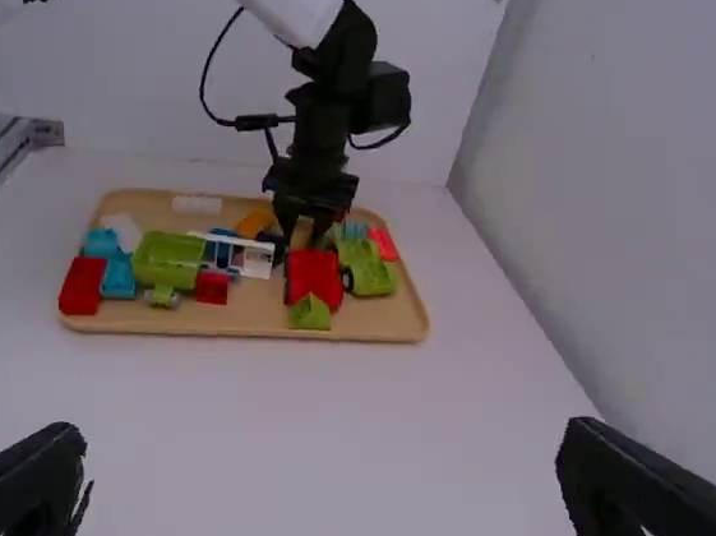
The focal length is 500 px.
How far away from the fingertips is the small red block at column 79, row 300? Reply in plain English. Straight-line range from the fingertips to the small red block at column 79, row 300: 44 cm.
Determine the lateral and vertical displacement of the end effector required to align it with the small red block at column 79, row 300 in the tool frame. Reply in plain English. The in-plane displacement from the gripper axis to the small red block at column 79, row 300 amounts to 23 cm to the left and 16 cm down.
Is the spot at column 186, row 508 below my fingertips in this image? Yes.
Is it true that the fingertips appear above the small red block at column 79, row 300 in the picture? No.
